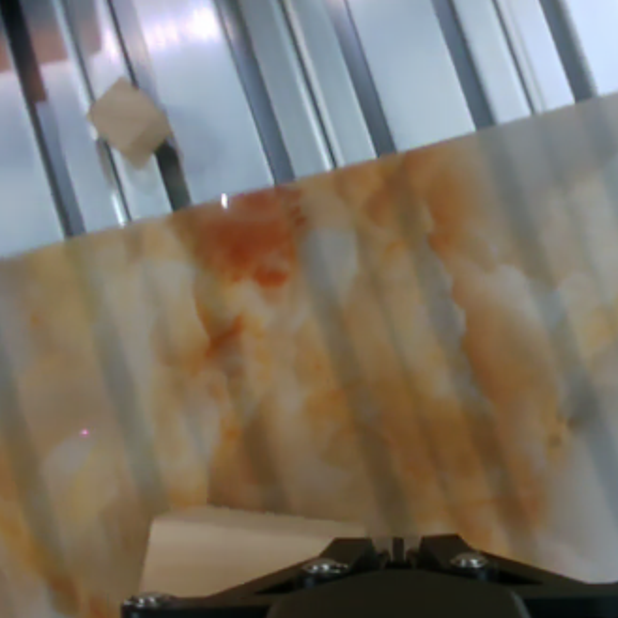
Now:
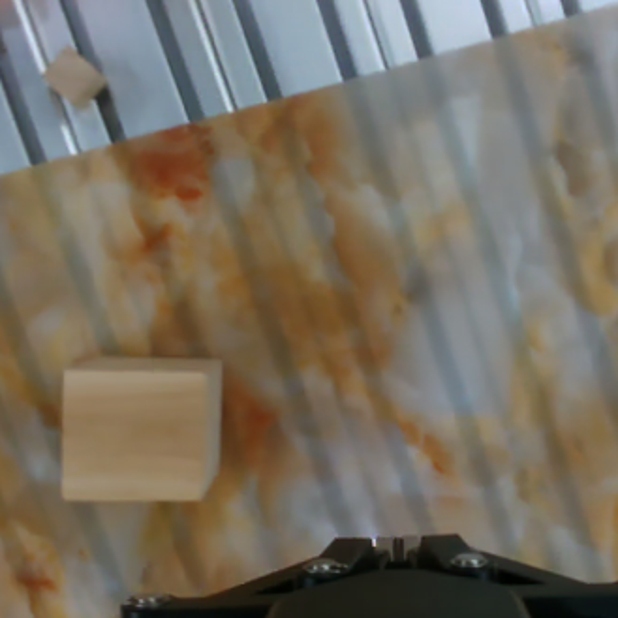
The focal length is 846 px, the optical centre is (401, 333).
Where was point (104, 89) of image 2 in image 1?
[167, 142]
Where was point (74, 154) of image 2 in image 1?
[123, 225]
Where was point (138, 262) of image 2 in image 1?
[199, 369]
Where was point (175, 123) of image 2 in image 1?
[257, 185]
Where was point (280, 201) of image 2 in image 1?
[393, 289]
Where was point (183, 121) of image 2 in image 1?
[267, 182]
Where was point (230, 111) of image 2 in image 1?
[328, 170]
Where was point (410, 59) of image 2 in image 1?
[565, 102]
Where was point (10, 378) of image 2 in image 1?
[11, 532]
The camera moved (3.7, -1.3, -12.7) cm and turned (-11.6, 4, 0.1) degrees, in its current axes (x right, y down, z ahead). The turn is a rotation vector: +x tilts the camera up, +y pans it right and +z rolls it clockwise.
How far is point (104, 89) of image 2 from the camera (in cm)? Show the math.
Same point in image 1: (167, 142)
Lens distortion: small
Corrected for the turn = (167, 142) rotated by (11.6, -4, -0.1) degrees = (82, -56)
Parallax in y = -56 − 89 = -145 px
Pixels from centre = -56 − 333 = -389 px
Depth = (focal length × move down − pixels from centre × move ahead) ÷ parallax = (846 × (-1.3) − (-389) × (-12.7)) ÷ (-145) = (-1099.8 − 4940.3) ÷ (-145) = -6040.1 ÷ (-145) = 41.7 cm
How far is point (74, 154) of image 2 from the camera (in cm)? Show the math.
Same point in image 1: (123, 225)
Lens distortion: small
Corrected for the turn = (123, 225) rotated by (11.6, -4, -0.1) degrees = (40, 39)
Parallax in y = 39 − 154 = -115 px
Pixels from centre = 39 − 333 = -294 px
Depth = (focal length × move down − pixels from centre × move ahead) ÷ parallax = (846 × (-1.3) − (-294) × (-12.7)) ÷ (-115) = (-1099.8 − 3733.8) ÷ (-115) = -4833.6 ÷ (-115) = 42.0 cm
